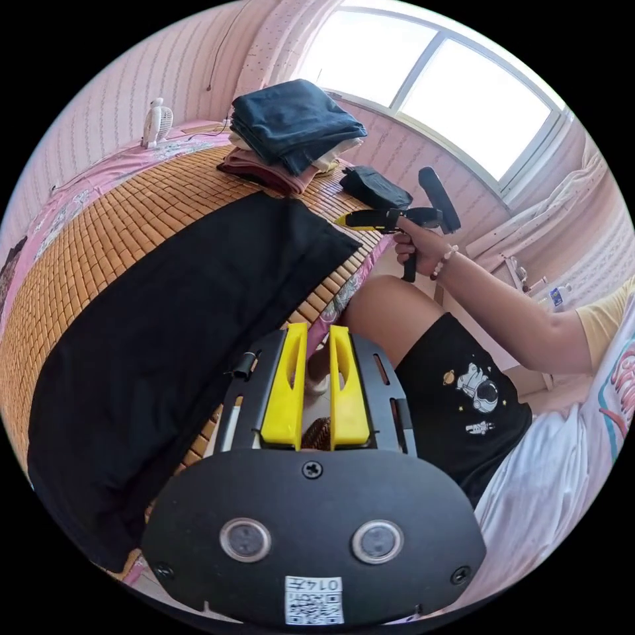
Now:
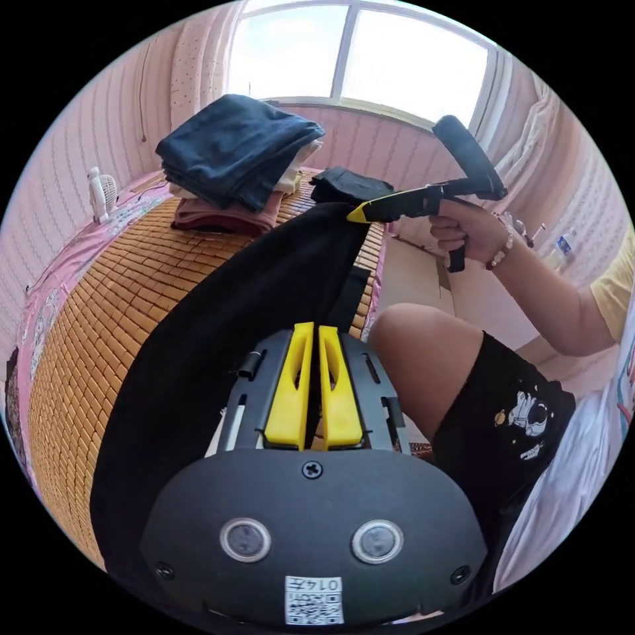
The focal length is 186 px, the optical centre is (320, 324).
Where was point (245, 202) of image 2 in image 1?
[287, 165]
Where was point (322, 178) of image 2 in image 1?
[353, 170]
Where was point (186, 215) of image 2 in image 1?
[236, 160]
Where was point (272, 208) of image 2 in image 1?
[306, 177]
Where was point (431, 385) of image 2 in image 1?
[388, 322]
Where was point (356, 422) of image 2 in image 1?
moved
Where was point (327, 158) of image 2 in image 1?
[367, 158]
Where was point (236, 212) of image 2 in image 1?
[278, 170]
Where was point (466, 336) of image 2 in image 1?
[427, 300]
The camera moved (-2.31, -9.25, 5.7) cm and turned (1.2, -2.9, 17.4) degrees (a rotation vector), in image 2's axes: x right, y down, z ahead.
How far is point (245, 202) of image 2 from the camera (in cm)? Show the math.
Same point in image 1: (287, 165)
Lens distortion: too large to triangulate
Estimated depth ≈ 26.9 cm
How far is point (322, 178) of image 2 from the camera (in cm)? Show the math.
Same point in image 1: (353, 170)
Lens distortion: too large to triangulate
Estimated depth ≈ 38.7 cm
